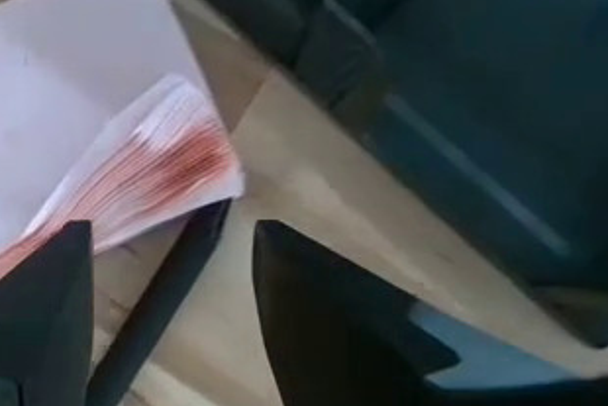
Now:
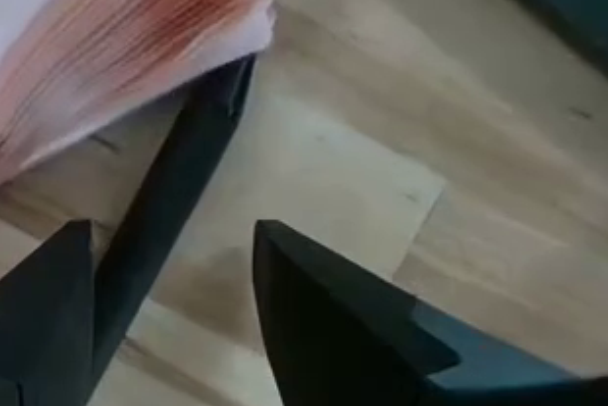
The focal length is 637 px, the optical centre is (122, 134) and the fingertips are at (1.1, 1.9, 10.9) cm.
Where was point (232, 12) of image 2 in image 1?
[217, 171]
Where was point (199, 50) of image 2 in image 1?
[196, 191]
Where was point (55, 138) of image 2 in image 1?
[104, 239]
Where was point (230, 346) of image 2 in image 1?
[205, 403]
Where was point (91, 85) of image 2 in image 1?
[129, 206]
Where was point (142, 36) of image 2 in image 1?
[163, 179]
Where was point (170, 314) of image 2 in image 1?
[163, 374]
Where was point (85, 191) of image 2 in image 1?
[113, 280]
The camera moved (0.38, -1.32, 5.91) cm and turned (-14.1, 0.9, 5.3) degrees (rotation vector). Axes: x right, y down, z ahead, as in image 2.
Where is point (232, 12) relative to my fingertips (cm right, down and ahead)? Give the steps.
Same point in image 1: (217, 171)
Lens distortion: small
Without the rotation = (217, 171) rotated by (14.1, -0.9, -5.3) degrees = (204, 4)
Parallax in x = 204 - 232 = -28 px
Pixels from centre = 204 - 122 = 82 px
Depth = (focal length * move right - pixels from centre * move ahead) / parallax = (637 * 0.38 - 82 * 5.91) / (-28) = (242.06 - 484.62) / (-28) = -242.56 / (-28) = 8.7 cm
Right of the camera = (x - centre x) * depth / focal length = (232 - 122) * 8.7 / 637 = 1.5 cm
Down from the camera = (y - centre y) * depth / focal length = (12 - 134) * 8.7 / 637 = -1.7 cm
Offset = (right, down, depth) - fingertips = (1.5, -1.7, 8.7) - (1.1, 1.9, 10.9) = (0.4, -3.6, -2.2) cm
Between the fingers? no
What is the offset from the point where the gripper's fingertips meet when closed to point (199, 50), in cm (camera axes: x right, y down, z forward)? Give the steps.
Same point in image 1: (196, 191)
Lens distortion: small
Without the rotation = (196, 191) rotated by (14.1, -0.9, -5.3) degrees = (184, 27)
Parallax in y = 27 - 50 = -23 px
Pixels from centre = 27 - 134 = -107 px
Depth = (focal length * move down - pixels from centre * move ahead) / parallax = (637 * (-1.32) - (-107) * 5.91) / (-23) = (-840.84 - (-632.37)) / (-23) = -208.47 / (-23) = 9.1 cm
Right of the camera = (x - centre x) * depth / focal length = (199 - 122) * 9.1 / 637 = 1.1 cm
Down from the camera = (y - centre y) * depth / focal length = (50 - 134) * 9.1 / 637 = -1.2 cm
Offset = (right, down, depth) - fingertips = (1.1, -1.2, 9.1) - (1.1, 1.9, 10.9) = (0.0, -3.1, -1.8) cm
Between the fingers? no
